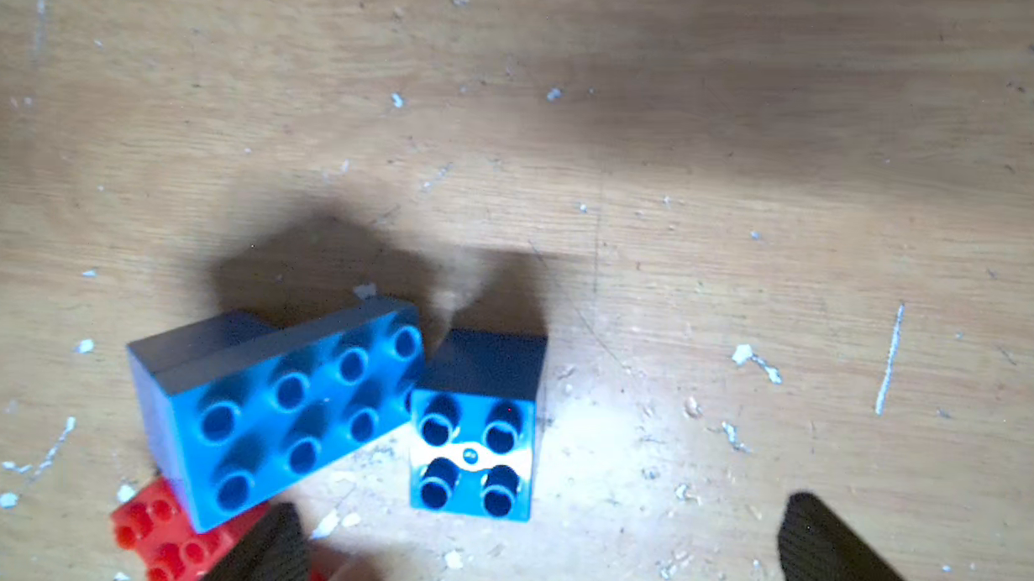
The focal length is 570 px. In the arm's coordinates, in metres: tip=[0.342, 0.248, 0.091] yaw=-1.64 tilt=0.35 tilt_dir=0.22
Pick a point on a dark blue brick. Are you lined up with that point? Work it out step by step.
Dark blue brick: pixel (472, 455)
Spot straight below the gripper: (559, 349)
Gap right in the picture: about -0.019 m
Gap up in the picture: about -0.012 m
Picture right, in the arm's axes = (cos(yaw), sin(yaw)) = (cos(-1.64), sin(-1.64)) = (-0.069, -0.998)
Picture up, in the arm's axes = (-sin(yaw), cos(yaw)) = (0.998, -0.069)
Move = gap right * picture right + gap up * picture up = -0.019 * (-0.069, -0.998) + (-0.012) * (0.998, -0.069) = (-0.011, 0.020) m
New position = tip + move = (0.342, 0.248) + (-0.011, 0.020) = (0.331, 0.268) m
Length of the move = sqrt((-0.011)^2 + 0.020^2) = 0.023 m
Lined up (within 0.02 m)? 0.023 >= 0.02, so no
